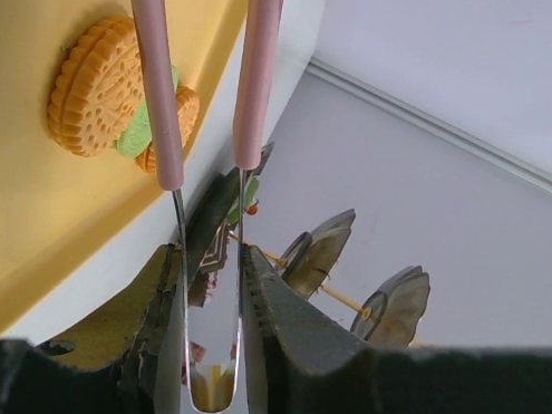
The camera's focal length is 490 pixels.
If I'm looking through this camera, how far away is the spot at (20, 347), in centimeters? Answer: 3.2 centimeters
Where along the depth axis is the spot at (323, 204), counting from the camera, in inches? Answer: 40.6 inches
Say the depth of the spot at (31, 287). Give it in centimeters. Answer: 17.8 centimeters
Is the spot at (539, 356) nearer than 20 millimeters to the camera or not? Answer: no
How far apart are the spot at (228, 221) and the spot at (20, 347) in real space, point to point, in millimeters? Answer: 478 millimeters
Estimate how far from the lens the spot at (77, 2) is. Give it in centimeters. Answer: 12.9 centimeters
